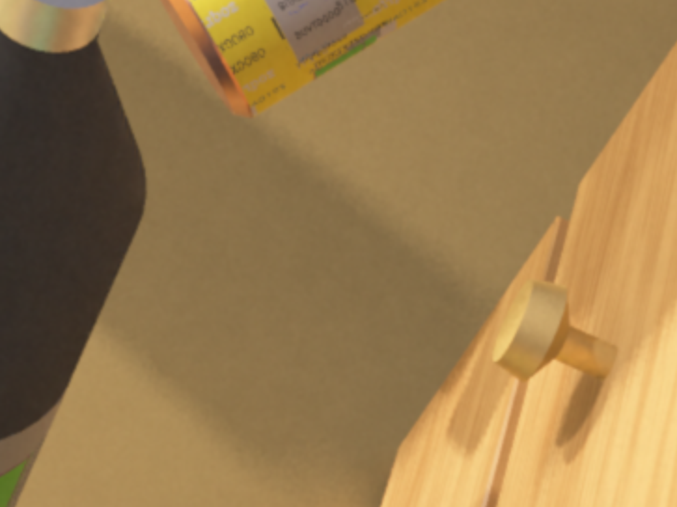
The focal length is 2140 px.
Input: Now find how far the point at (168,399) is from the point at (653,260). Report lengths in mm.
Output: ~310 millimeters.
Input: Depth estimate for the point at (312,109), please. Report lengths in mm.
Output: ~962 millimeters.
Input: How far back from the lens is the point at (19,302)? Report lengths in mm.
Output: ~559 millimeters.
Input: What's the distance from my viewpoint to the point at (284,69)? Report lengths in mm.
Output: ~687 millimeters.
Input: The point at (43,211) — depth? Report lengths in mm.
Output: ~547 millimeters.
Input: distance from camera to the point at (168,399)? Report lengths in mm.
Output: ~840 millimeters.
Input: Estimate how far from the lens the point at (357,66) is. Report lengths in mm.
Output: ~988 millimeters.
